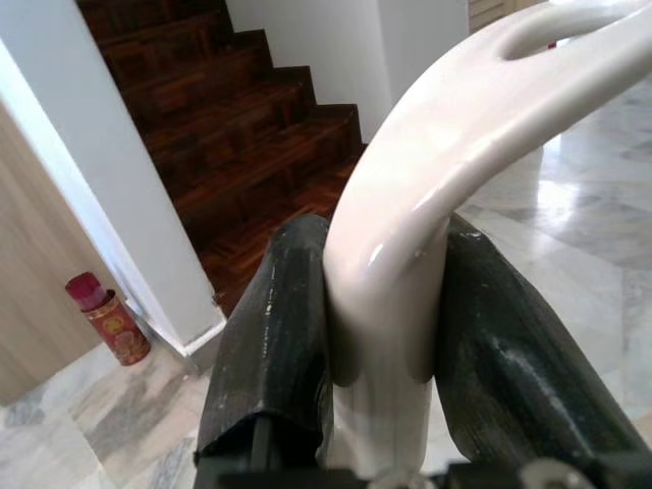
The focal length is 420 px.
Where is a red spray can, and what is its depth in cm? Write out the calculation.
Location: (100, 305)
Opposite edges: (78, 275), (140, 359)
Size in pixels = √((140 − 78)² + (359 − 275)²) = 104 px
Physical size ≈ 30.8 cm
Depth = focal length × physical size / size in pixels = 420 × 30.8 / 104 = 124.4 cm
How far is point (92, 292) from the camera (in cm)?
113.8
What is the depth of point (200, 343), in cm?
112.2
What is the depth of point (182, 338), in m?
1.102
